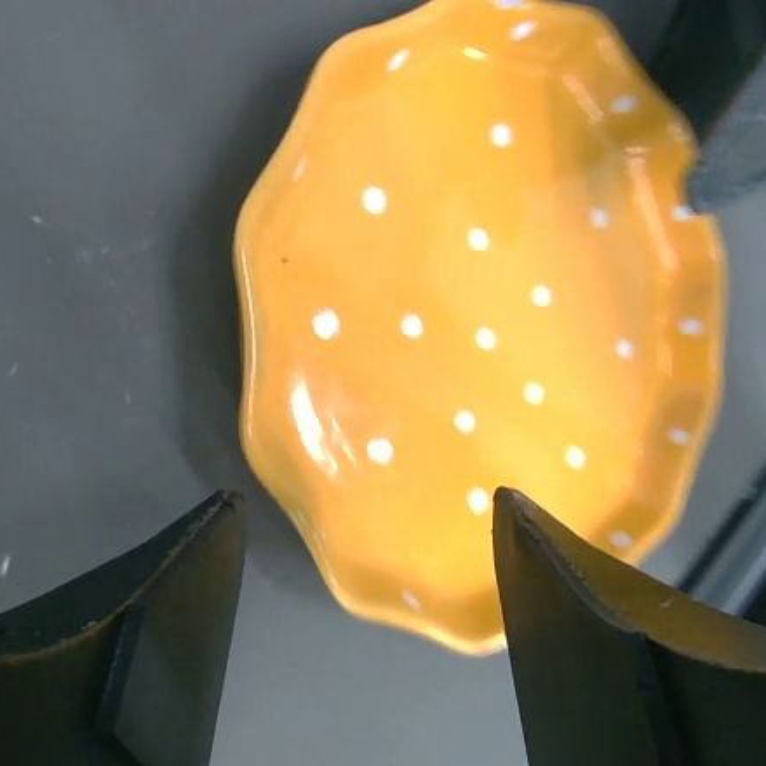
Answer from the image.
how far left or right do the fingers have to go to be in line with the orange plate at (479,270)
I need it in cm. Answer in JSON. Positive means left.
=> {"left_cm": -3.5}
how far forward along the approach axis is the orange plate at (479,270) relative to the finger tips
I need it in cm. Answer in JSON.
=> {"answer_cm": 9.2}
